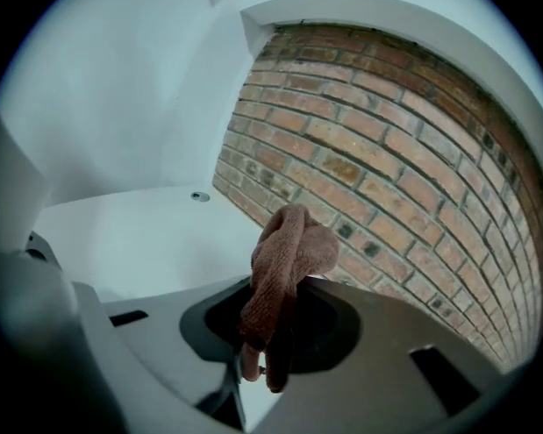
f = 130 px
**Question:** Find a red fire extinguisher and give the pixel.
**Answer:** No red fire extinguisher in view

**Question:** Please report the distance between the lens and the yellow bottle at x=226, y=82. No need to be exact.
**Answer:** Yellow bottle not found

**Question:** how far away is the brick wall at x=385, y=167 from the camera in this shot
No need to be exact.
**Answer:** 23 cm

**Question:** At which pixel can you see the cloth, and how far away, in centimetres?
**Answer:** x=285, y=254, 8 cm

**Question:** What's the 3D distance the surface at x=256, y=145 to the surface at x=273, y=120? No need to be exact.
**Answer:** 9 cm

